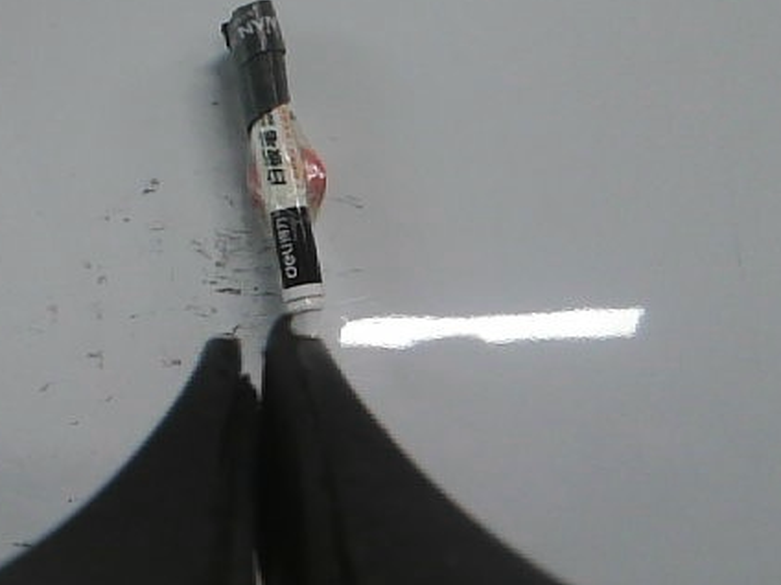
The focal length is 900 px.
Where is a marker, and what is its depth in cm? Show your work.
Pixel: (286, 177)
Endpoints: (238, 8), (323, 303)
Span in pixels = sqrt((323 - 238)^2 + (303 - 8)^2) = 307 px
Actual span: about 11.2 cm
Distance = focal length * actual span / span in pixels = 900 * 11.2 / 307 = 32.8 cm
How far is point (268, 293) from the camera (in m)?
0.34
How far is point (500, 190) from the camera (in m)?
0.35
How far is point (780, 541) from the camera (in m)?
0.32
